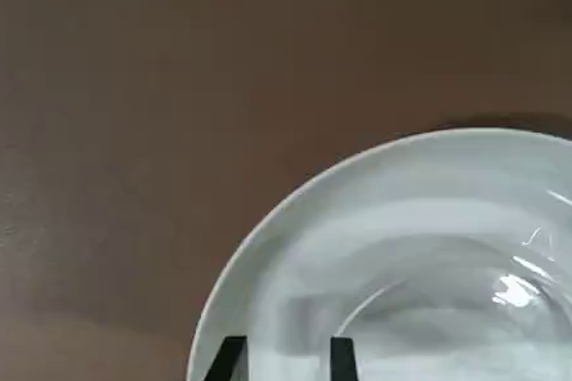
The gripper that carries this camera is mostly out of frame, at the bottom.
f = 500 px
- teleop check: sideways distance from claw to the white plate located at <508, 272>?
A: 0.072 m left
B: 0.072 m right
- B
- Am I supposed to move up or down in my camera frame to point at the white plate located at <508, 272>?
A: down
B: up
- B
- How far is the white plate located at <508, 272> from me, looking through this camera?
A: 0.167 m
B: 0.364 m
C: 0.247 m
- A
